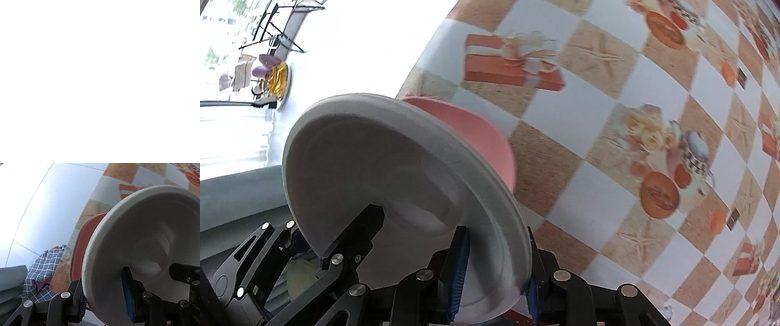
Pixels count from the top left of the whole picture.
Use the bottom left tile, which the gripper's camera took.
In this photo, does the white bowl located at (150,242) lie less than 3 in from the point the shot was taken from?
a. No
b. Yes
a
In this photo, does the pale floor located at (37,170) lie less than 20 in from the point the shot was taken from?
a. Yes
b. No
b
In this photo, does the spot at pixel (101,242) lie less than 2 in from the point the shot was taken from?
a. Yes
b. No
b
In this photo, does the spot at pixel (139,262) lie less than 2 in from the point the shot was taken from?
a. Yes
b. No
b
